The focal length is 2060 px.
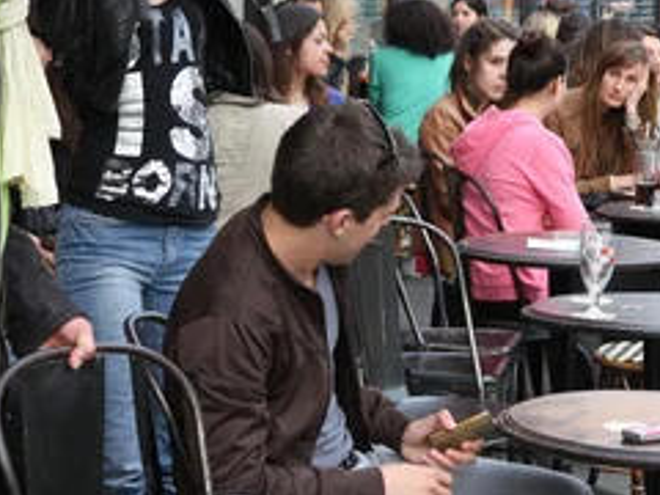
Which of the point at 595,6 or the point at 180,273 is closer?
the point at 180,273

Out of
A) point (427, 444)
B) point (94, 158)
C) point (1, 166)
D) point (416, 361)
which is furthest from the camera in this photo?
point (416, 361)

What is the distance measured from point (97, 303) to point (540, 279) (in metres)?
2.68

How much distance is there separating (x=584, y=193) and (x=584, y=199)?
1.6 inches

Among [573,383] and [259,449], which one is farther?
[573,383]

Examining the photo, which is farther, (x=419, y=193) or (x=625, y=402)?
(x=419, y=193)

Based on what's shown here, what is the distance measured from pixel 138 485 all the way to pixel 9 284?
5.44ft

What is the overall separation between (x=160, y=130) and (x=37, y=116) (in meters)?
1.68

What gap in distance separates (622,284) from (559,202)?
0.42 m

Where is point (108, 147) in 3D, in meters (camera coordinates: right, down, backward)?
(-0.54, -0.24, -5.01)

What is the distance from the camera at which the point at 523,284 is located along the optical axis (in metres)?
7.27

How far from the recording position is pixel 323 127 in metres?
3.78

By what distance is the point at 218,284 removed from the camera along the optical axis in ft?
12.2

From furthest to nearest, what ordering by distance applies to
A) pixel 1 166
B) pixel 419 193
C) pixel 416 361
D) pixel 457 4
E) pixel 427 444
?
pixel 457 4 > pixel 419 193 > pixel 416 361 > pixel 427 444 > pixel 1 166

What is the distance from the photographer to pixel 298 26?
7.73 m

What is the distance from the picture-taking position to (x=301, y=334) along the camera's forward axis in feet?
12.3

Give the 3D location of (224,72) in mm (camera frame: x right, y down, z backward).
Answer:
(-286, -472, -5568)

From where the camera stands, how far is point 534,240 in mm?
7070

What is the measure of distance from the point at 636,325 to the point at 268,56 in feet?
5.32

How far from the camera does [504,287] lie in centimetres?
737

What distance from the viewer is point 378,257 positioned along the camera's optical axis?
5.92 meters

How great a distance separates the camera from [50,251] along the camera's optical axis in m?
6.45

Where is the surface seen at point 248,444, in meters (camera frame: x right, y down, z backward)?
(-0.14, 0.34, -3.59)
